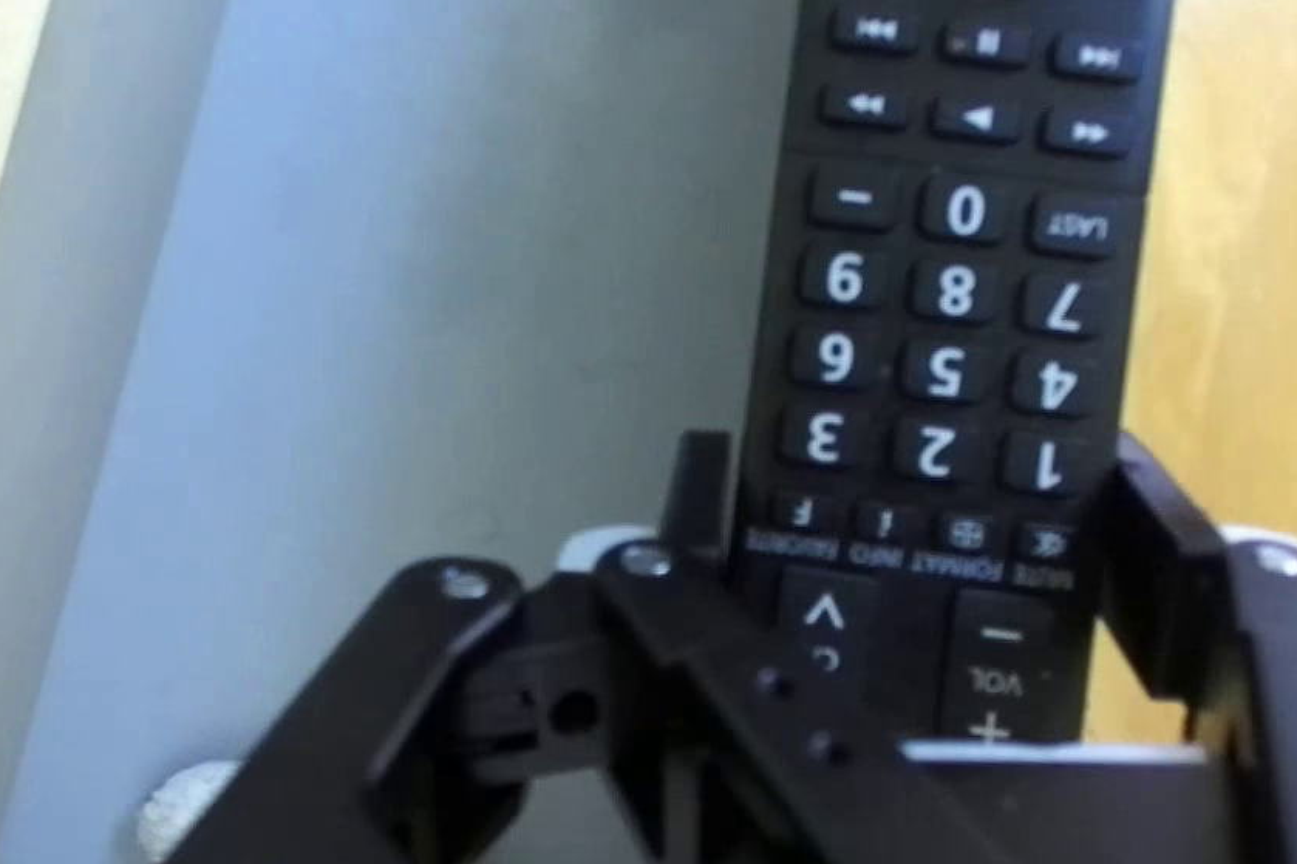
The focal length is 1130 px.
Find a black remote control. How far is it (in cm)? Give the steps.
Location: (962, 187)
Opposite edges: (770, 242), (1132, 288)
Size in pixels = √((1132 − 770)² + (288 − 242)²) = 365 px
Actual size ≈ 4.9 cm
Depth = focal length × actual size ÷ size in pixels = 1130 × 4.9 ÷ 365 = 15.2 cm
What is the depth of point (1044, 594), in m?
0.152
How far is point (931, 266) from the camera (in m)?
0.152
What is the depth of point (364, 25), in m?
0.449
